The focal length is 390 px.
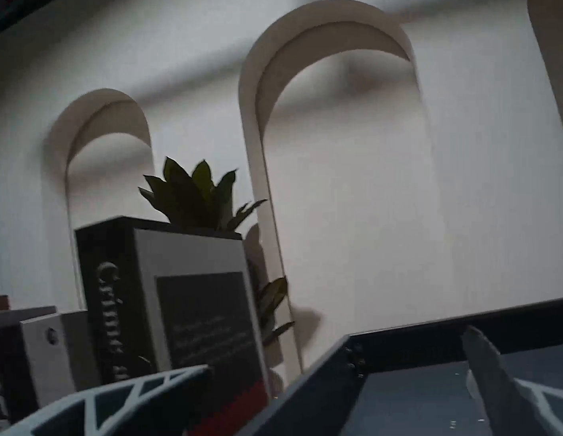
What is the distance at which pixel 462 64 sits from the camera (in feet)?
4.920

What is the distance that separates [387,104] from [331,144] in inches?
12.49

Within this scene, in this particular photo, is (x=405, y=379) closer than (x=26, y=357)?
No

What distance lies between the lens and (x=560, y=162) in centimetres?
132.3

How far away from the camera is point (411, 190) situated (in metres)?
1.691

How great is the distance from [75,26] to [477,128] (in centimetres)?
227.6

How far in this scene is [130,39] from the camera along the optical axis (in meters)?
2.114

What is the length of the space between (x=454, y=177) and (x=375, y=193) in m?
0.383

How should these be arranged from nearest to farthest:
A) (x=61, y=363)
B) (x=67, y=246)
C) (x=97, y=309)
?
(x=97, y=309) → (x=61, y=363) → (x=67, y=246)

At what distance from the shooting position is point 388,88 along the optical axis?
70.32 inches

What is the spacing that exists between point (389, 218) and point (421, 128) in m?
0.429

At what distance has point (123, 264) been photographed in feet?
0.774

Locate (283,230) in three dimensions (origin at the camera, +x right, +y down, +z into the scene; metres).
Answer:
(0.002, 0.055, 1.897)

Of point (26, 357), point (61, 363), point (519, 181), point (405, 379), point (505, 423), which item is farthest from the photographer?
point (519, 181)

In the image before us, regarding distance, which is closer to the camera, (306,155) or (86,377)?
(86,377)

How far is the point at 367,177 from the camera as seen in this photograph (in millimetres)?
1774

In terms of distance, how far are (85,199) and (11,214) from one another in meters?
0.450

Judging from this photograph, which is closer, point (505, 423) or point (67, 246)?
point (505, 423)

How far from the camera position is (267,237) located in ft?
5.873

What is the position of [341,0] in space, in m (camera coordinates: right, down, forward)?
(0.251, -0.976, 1.722)

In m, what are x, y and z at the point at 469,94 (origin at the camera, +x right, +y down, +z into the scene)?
(0.731, -0.505, 1.477)

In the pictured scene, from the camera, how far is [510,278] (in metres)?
1.344

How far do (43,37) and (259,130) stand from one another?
1580 mm
